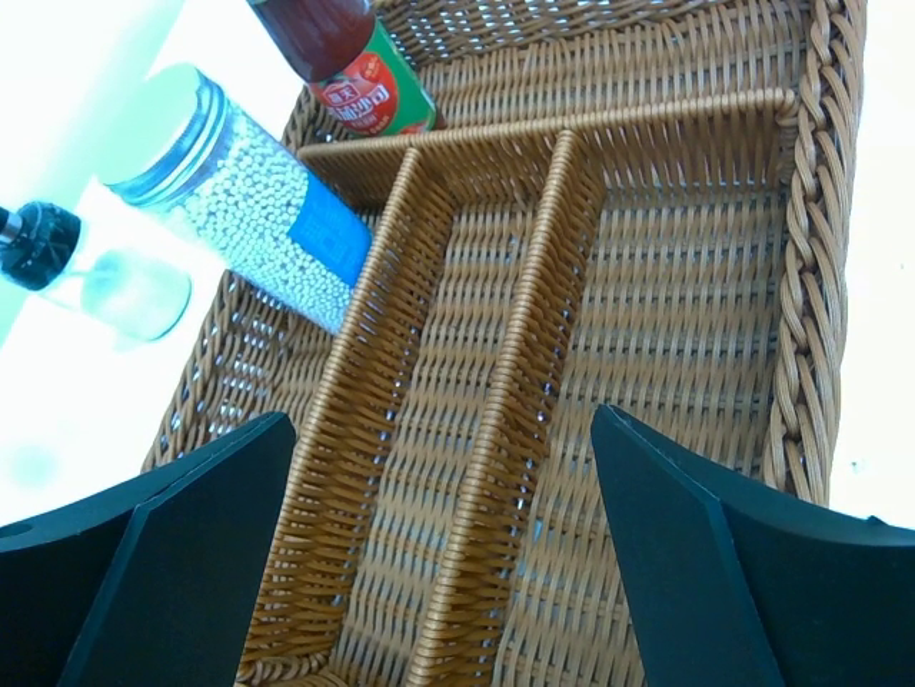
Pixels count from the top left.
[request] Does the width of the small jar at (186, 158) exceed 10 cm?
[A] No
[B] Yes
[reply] [A]
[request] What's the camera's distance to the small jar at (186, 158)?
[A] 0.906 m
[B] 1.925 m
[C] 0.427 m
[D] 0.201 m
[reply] [D]
